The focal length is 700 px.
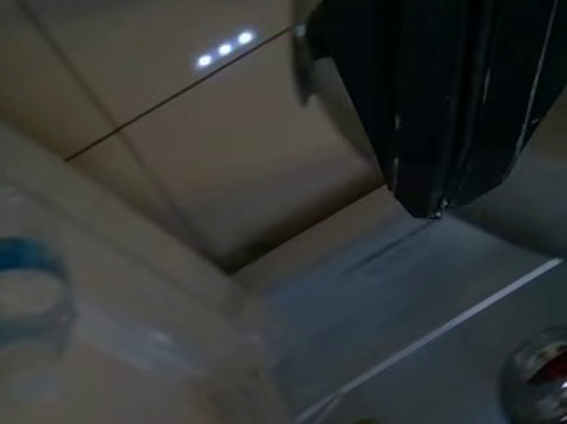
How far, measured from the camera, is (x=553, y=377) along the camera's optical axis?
0.789 metres

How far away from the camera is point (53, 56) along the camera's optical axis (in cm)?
78.5

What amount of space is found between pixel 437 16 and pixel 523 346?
791 mm

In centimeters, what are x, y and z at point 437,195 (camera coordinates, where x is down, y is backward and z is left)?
(-0.2, -9.7, -2.2)

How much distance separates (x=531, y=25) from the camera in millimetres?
73

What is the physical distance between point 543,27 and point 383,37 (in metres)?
0.017

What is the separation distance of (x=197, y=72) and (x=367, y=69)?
0.767m

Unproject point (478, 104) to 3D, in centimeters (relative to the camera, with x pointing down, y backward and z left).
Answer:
(-1.3, -8.2, -2.3)

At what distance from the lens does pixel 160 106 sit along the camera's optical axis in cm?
83.8

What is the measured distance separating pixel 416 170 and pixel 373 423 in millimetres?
737

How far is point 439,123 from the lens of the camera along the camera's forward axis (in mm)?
86

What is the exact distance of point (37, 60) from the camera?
0.781 metres

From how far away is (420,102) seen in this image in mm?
84

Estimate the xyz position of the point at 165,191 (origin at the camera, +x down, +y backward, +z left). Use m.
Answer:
(-0.022, -0.887, 0.141)

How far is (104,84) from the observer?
2.665ft

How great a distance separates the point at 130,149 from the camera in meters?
0.853

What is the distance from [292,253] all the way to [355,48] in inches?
33.20
